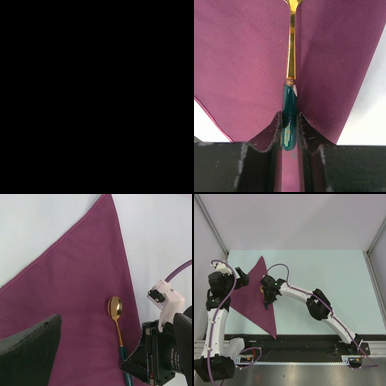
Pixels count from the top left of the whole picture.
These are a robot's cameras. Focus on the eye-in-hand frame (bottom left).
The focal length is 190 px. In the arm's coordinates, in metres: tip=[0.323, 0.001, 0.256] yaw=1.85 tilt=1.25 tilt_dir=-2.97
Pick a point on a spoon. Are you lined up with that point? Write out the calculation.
Spoon: pixel (121, 341)
Where the gripper would land, going straight down: (80, 346)
Offset right in the picture ≈ 0.083 m
Offset up in the picture ≈ 0.014 m
Picture right, in the arm's axes = (cos(yaw), sin(yaw)) = (cos(1.85), sin(1.85)) = (-0.276, 0.961)
Picture up, in the arm's axes = (-sin(yaw), cos(yaw)) = (-0.961, -0.276)
Move = offset right × picture right + offset up × picture up = 0.083 × (-0.276, 0.961) + 0.014 × (-0.961, -0.276) = (-0.036, 0.076) m
New position = tip + move = (0.323, 0.001) + (-0.036, 0.076) = (0.287, 0.077) m
Length of the move = √((-0.036)² + 0.076²) = 0.084 m
Lined up (within 0.02 m)? 0.084 ≥ 0.02, so no
